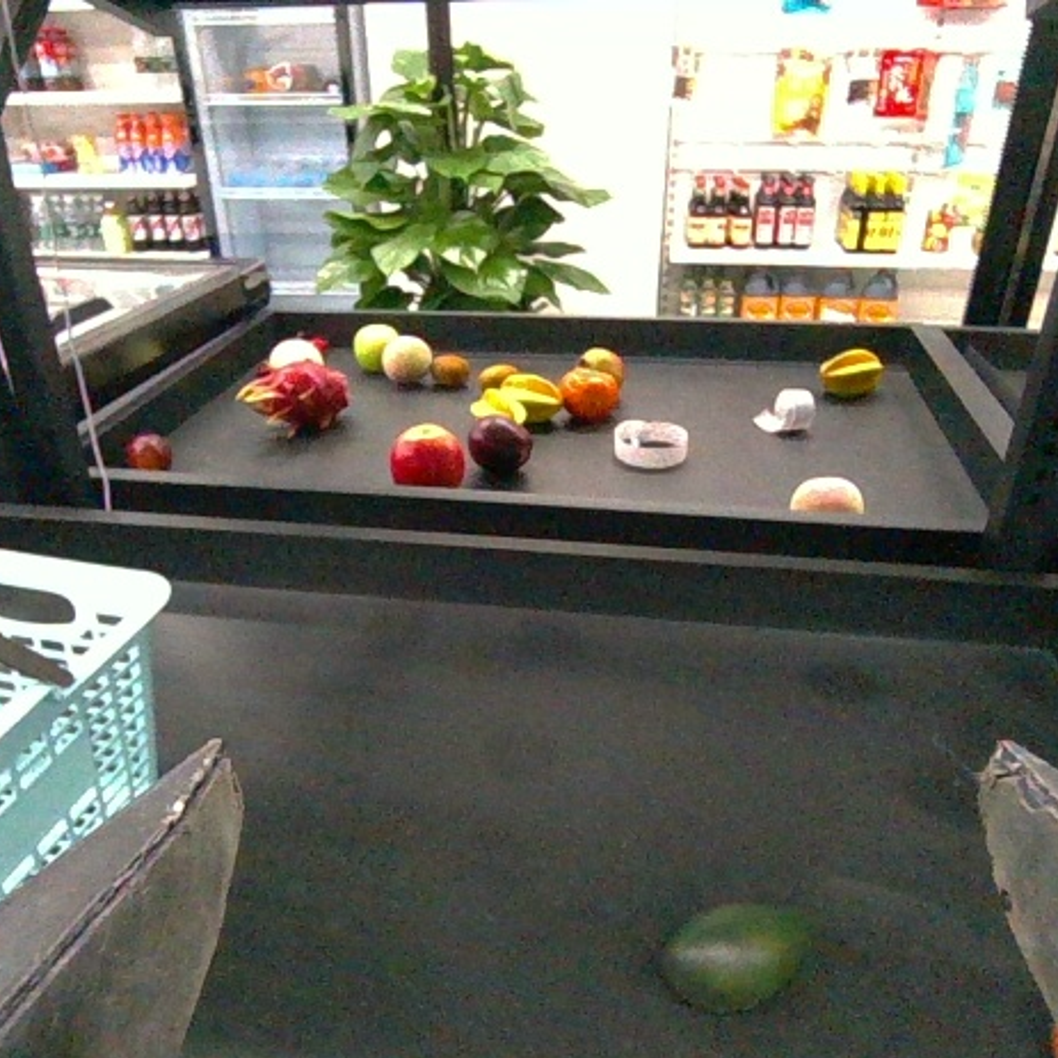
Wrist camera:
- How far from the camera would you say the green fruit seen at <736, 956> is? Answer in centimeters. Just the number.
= 53.3
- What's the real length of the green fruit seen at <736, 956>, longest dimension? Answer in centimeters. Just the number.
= 9.5
